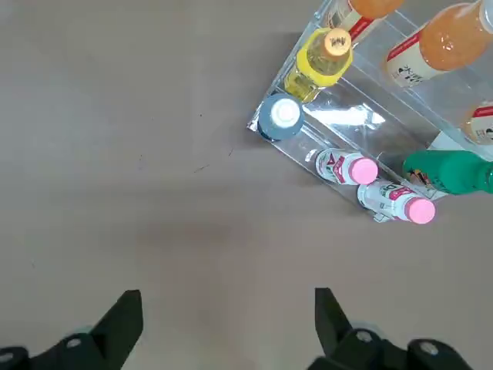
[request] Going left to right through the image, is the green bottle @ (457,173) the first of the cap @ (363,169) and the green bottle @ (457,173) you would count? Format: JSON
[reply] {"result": "no"}
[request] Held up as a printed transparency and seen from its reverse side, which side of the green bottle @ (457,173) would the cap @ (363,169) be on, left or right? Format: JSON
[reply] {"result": "right"}
